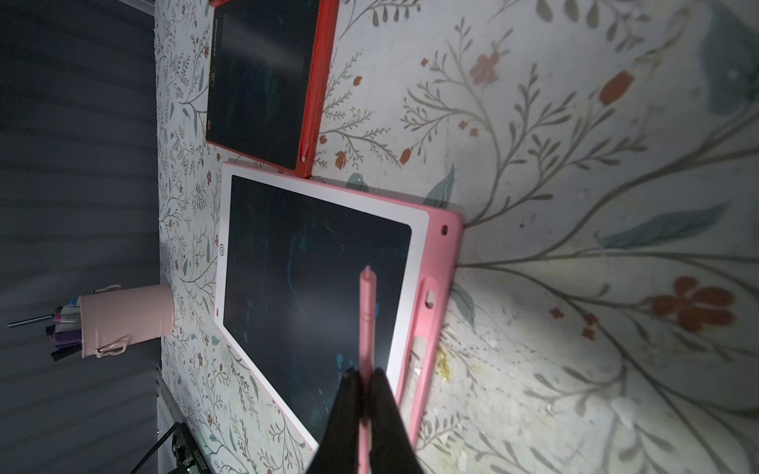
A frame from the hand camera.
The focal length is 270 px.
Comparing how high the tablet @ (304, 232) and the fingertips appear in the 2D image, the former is higher.
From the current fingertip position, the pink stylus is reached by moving 0.001 metres left, 0.032 metres up and 0.010 metres forward.
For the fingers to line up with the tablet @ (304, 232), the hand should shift 0.050 metres left.
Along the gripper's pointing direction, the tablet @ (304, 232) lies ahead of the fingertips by 0.119 metres.
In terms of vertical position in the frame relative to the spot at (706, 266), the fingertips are further down.
